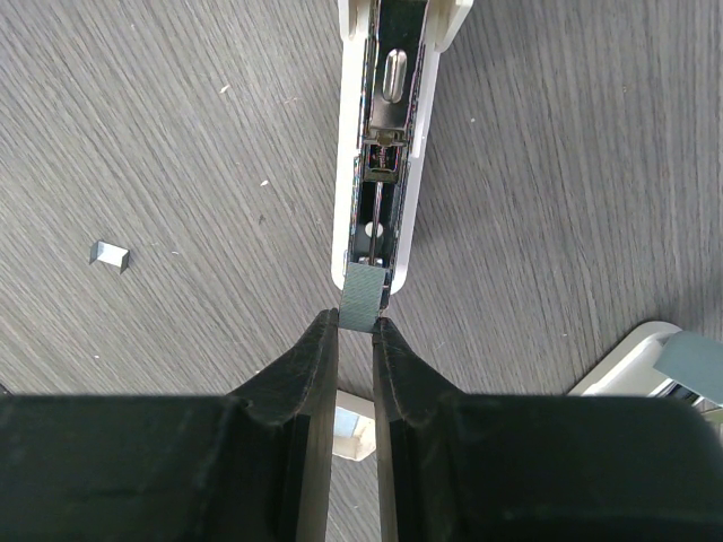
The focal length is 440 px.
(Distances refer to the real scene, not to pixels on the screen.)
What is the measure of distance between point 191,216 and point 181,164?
0.021 meters

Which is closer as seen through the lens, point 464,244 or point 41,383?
point 464,244

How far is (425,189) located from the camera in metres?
0.165

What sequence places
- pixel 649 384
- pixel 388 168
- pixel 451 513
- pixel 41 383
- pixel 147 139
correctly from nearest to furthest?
pixel 451 513, pixel 388 168, pixel 147 139, pixel 649 384, pixel 41 383

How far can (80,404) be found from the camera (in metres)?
0.033

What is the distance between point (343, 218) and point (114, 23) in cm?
9.5

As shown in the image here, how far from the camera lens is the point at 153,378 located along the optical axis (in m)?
0.216

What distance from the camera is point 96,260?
0.183 meters

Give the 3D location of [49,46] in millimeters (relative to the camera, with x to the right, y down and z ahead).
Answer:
(-103, -73, 143)

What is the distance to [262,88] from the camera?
148 millimetres

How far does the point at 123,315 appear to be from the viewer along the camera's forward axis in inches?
7.76

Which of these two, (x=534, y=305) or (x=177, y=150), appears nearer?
(x=177, y=150)

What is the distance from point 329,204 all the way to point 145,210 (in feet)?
0.236

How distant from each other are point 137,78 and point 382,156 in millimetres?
88

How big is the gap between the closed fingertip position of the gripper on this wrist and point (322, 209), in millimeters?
48

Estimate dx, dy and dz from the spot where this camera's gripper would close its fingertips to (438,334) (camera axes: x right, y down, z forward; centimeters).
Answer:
(3.7, 1.1, 5.0)

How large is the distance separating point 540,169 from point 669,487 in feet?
0.481

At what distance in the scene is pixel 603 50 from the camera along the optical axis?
14.0cm

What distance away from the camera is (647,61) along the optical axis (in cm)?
14.1

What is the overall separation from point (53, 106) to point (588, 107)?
0.605 ft

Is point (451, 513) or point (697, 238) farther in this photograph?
point (697, 238)

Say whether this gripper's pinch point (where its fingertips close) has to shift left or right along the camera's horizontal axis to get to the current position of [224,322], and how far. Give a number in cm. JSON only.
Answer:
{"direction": "left", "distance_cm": 5.9}

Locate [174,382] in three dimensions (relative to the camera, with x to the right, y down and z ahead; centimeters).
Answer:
(-9.3, 5.5, 21.7)

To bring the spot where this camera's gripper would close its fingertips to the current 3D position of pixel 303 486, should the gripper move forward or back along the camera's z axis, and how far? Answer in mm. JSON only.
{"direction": "back", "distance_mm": 89}

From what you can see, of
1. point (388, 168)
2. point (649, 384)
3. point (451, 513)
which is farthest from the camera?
point (649, 384)

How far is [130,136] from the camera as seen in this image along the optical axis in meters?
0.157

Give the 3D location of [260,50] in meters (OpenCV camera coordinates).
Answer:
(-0.033, -0.071, 0.142)
